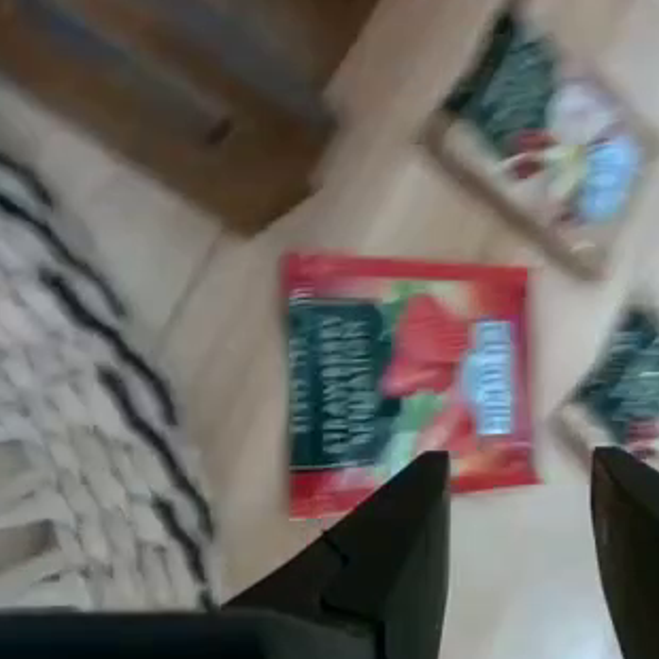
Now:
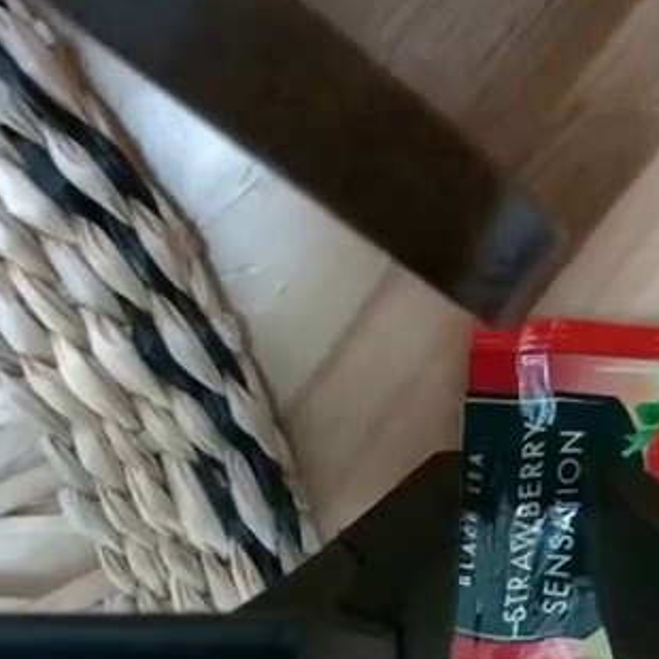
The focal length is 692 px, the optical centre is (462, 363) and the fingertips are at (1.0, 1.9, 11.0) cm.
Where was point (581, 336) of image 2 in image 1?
[341, 264]
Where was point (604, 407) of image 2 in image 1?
[365, 307]
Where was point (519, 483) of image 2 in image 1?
[323, 354]
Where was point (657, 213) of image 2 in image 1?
[357, 205]
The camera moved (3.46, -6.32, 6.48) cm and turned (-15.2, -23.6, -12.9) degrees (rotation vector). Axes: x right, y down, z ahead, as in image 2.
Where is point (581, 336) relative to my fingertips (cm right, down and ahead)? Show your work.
Same point in image 1: (341, 264)
Lens distortion: small
Corrected for the turn = (341, 264) rotated by (15.2, 23.6, 12.9) degrees = (683, 65)
Disparity in y = 65 - 336 = -271 px
Pixels from centre = 65 - 363 = -298 px
Depth = (focal length * move down - pixels from centre * move ahead) / disparity = (692 * (-6.32) - (-298) * 6.48) / (-271) = (-4373.44 - (-1931.04)) / (-271) = -2442.4 / (-271) = 9.0 cm
Right of the camera = (x - centre x) * depth / focal length = (581 - 462) * 9.0 / 692 = 1.5 cm
Down from the camera = (y - centre y) * depth / focal length = (336 - 363) * 9.0 / 692 = -0.4 cm
Offset = (right, down, depth) - fingertips = (1.5, -0.4, 9.0) - (1.0, 1.9, 11.0) = (0.5, -2.3, -2.0) cm
Would closing now pinch that exact spot? no
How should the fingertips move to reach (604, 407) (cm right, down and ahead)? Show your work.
Same point in image 1: (365, 307)
Lens distortion: small
Corrected for the turn = (365, 307) rotated by (15.2, 23.6, 12.9) degrees = (697, 119)
Disparity in y = 119 - 407 = -288 px
Pixels from centre = 119 - 363 = -244 px
Depth = (focal length * move down - pixels from centre * move ahead) / disparity = (692 * (-6.32) - (-244) * 6.48) / (-288) = (-4373.44 - (-1581.12)) / (-288) = -2792.32 / (-288) = 9.7 cm
Right of the camera = (x - centre x) * depth / focal length = (604 - 462) * 9.7 / 692 = 2.0 cm
Down from the camera = (y - centre y) * depth / focal length = (407 - 363) * 9.7 / 692 = 0.6 cm
Offset = (right, down, depth) - fingertips = (2.0, 0.6, 9.7) - (1.0, 1.9, 11.0) = (1.0, -1.3, -1.3) cm
Would closing now pinch that exact spot? maybe
